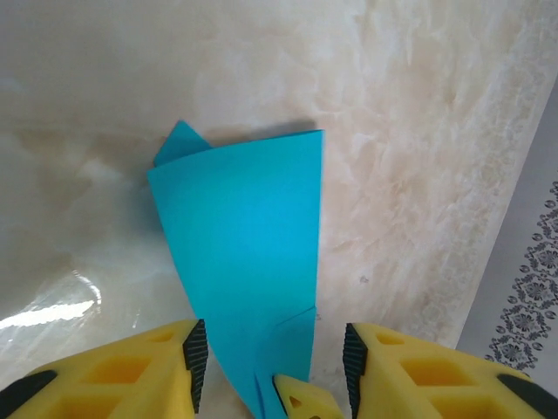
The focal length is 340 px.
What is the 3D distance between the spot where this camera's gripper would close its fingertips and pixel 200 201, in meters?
0.056

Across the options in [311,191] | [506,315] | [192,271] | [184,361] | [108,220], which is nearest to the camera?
[184,361]

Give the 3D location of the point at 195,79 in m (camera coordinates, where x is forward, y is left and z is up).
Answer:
(0.110, 0.025, 0.043)

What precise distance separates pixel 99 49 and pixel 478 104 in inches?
12.65

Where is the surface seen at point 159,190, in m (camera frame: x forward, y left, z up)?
(0.112, 0.037, 0.007)

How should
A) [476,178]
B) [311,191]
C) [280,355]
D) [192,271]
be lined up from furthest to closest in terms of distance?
[476,178], [280,355], [311,191], [192,271]

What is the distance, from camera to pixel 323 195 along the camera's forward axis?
179 mm

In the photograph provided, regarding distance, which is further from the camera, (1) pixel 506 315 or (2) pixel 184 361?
(1) pixel 506 315

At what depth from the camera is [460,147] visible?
1.003 feet

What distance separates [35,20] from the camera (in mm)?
78

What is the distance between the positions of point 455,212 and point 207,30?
329mm

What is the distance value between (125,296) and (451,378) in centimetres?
9.8

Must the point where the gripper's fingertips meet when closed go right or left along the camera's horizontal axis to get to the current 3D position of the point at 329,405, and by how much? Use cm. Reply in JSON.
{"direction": "right", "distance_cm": 2.6}

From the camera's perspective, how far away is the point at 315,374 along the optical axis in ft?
0.773

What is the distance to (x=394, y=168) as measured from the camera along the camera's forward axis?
227 mm

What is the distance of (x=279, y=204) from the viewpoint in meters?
0.152

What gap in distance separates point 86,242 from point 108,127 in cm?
3.4

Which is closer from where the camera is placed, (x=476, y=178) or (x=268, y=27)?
(x=268, y=27)

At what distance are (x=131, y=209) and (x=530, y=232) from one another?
69.4cm

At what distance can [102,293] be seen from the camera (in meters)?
0.109

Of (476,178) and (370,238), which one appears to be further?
(476,178)

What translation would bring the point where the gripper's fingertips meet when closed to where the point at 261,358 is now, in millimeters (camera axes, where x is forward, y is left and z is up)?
(85, 7, -42)

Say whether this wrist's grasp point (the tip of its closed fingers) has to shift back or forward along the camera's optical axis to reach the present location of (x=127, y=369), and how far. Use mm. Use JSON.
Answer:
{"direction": "back", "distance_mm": 22}

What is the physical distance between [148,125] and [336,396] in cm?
25.9

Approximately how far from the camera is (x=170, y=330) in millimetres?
82

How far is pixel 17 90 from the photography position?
80 mm

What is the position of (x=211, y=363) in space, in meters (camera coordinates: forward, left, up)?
(0.156, 0.028, -0.069)
